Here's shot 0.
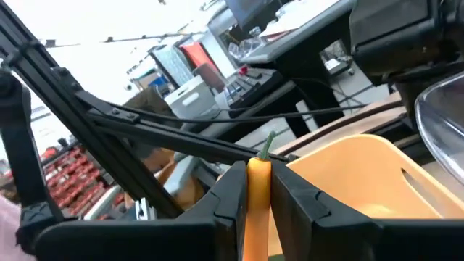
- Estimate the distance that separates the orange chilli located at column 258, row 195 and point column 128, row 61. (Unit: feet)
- 11 feet
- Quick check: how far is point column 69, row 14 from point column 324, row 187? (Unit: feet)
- 11 feet
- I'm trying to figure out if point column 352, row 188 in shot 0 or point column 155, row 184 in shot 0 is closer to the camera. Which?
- Point column 352, row 188 in shot 0
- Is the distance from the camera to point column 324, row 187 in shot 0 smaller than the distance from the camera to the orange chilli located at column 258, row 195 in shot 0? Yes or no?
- No
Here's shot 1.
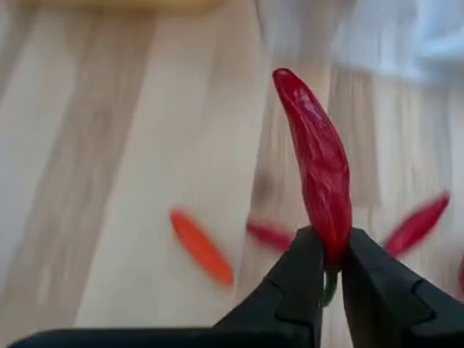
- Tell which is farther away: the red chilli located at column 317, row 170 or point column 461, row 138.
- Point column 461, row 138
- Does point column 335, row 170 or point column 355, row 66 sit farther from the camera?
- Point column 355, row 66
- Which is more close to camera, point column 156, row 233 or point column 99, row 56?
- Point column 156, row 233
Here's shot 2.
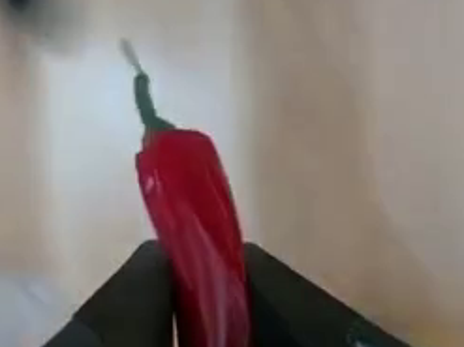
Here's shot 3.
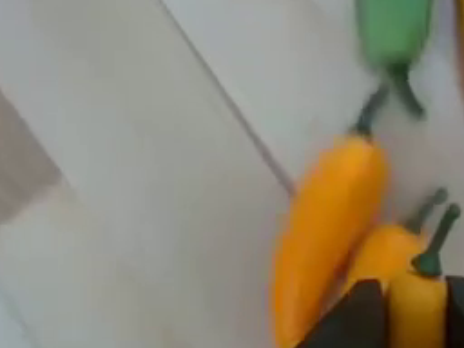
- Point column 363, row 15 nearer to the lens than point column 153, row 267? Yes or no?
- Yes
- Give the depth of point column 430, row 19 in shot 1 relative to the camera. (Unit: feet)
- 1 foot
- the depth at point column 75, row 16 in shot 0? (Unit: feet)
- 9 feet
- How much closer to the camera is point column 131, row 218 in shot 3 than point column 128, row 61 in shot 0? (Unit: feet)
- 9 feet
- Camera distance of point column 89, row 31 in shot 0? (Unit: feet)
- 9 feet
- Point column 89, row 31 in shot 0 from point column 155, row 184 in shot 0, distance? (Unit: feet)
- 11 feet
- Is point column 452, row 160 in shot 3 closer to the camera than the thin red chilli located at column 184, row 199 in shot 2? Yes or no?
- No
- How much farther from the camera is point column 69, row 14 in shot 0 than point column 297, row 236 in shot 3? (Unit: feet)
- 9 feet
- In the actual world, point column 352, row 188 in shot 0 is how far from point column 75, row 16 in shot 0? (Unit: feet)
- 12 feet
